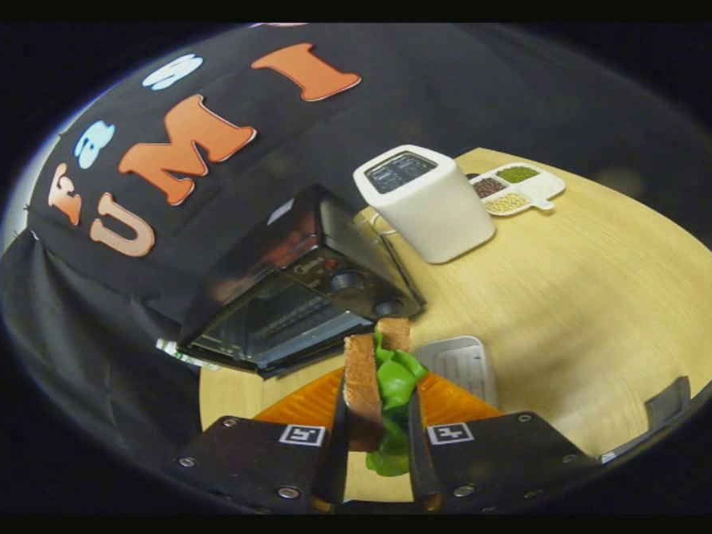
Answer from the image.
- depth at the surface at (507, 408) (cm): 18.8
- the table seen at (579, 301) camera depth (cm): 20.6
- the table seen at (579, 301) distance from the surface at (507, 408) (cm): 15.2
